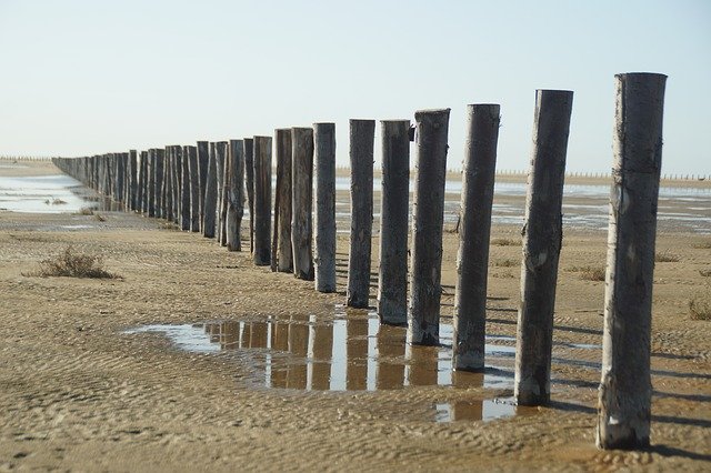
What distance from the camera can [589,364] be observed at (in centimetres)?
838

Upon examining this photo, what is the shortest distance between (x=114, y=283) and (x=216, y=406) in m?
6.00

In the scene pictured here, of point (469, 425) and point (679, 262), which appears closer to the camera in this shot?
point (469, 425)

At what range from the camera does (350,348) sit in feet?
29.1

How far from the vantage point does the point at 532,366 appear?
6.93 metres

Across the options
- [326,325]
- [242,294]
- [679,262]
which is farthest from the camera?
[679,262]

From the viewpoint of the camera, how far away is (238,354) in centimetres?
855

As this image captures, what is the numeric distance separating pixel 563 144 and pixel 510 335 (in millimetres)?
3210

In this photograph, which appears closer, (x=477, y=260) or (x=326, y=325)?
(x=477, y=260)

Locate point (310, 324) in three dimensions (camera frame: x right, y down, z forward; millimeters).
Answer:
(-421, 827, 10008)

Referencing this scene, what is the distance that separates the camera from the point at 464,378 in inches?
305

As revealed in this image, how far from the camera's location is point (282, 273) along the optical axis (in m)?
13.9

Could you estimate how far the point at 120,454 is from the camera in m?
5.63

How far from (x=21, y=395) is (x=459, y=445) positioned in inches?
112

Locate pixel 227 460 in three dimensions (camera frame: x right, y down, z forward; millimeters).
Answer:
(-668, 1165, 5562)

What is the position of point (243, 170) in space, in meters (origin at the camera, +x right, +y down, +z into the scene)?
(-1.81, -1.07, 17.30)

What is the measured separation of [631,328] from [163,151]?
71.7 ft

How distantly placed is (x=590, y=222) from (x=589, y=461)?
24.1 meters

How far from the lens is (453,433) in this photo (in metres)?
6.17

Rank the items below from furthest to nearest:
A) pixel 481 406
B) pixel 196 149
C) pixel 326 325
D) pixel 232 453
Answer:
pixel 196 149
pixel 326 325
pixel 481 406
pixel 232 453

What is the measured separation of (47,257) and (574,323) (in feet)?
26.3

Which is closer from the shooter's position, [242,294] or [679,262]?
[242,294]

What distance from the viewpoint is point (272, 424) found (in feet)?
20.7
